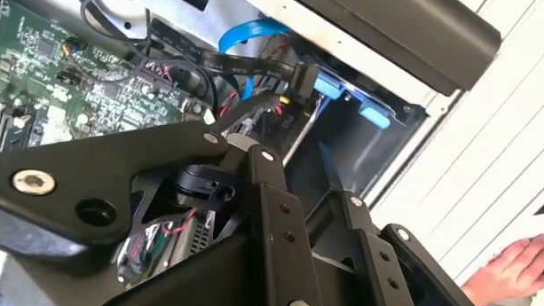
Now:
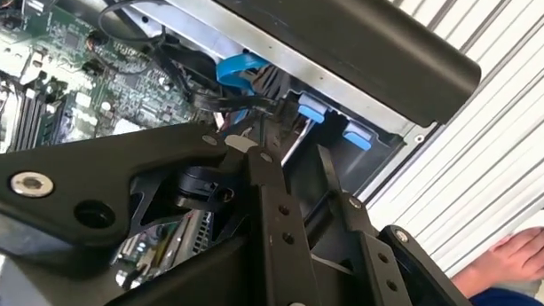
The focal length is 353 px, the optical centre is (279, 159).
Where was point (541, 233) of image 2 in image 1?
[532, 243]
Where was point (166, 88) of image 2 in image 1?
[150, 96]
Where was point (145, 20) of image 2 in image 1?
[128, 26]
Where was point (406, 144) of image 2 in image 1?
[428, 116]
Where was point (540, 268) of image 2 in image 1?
[533, 281]
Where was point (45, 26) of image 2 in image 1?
[16, 32]
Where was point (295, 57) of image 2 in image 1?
[312, 18]
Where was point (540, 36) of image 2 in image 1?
[521, 37]
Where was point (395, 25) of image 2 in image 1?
out of view
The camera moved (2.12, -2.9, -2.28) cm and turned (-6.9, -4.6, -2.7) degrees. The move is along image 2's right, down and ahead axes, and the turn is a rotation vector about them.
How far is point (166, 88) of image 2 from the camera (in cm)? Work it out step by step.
In image 1: (150, 96)
Lens distortion: small
Without the rotation = (150, 96) rotated by (6.9, 4.6, 2.7) degrees = (182, 48)
Shift in y = 48 − 88 = -40 px
Pixels from centre = 48 − 159 = -111 px
Depth = (focal length × move down − pixels from centre × move ahead) / shift = (353 × (-2.9) − (-111) × (-2.28)) / (-40) = (-1023.7 − 253.08) / (-40) = -1276.78 / (-40) = 31.9 cm
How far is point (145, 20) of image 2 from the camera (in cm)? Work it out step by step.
In image 1: (128, 26)
Lens distortion: small
Without the rotation = (128, 26) rotated by (6.9, 4.6, 2.7) degrees = (161, -27)
Shift in y = -27 − 20 = -47 px
Pixels from centre = -27 − 159 = -186 px
Depth = (focal length × move down − pixels from centre × move ahead) / shift = (353 × (-2.9) − (-186) × (-2.28)) / (-47) = (-1023.7 − 424.08) / (-47) = -1447.78 / (-47) = 30.8 cm
